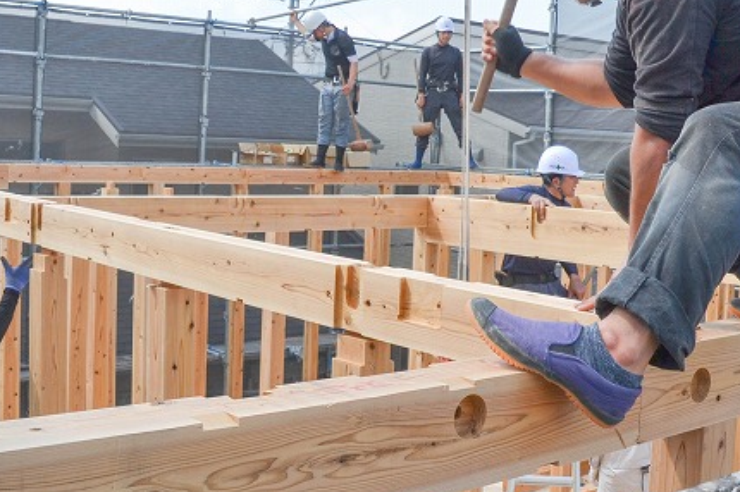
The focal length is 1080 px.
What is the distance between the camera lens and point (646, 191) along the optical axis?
105 inches

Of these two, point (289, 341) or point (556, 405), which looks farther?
point (289, 341)

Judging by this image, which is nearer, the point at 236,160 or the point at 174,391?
the point at 174,391

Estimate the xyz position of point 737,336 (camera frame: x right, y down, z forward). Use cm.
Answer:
(90, 22, 267)

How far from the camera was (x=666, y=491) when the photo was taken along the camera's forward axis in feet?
10.7

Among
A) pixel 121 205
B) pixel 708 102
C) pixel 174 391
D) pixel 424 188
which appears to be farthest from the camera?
pixel 424 188

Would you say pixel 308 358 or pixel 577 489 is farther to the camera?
pixel 308 358

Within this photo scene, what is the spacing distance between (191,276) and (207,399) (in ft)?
6.48

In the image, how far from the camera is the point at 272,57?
951 inches

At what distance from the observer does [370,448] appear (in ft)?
6.58

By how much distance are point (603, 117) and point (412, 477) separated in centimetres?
1436

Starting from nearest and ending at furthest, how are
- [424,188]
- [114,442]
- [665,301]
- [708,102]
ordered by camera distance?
[114,442] < [665,301] < [708,102] < [424,188]

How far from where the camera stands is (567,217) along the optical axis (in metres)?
5.39

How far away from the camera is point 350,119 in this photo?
43.3 ft

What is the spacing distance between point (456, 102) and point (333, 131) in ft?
10.0

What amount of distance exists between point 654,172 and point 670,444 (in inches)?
32.7

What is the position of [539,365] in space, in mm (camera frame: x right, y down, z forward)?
(335, 236, 2155)

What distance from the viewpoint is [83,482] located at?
167 centimetres

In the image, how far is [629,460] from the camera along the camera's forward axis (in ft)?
19.1

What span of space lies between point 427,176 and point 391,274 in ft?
28.9

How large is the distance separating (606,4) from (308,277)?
1274cm

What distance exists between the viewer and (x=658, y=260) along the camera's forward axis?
216 centimetres

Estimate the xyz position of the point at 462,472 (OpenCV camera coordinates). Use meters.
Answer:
(0.18, 0.45, 2.19)
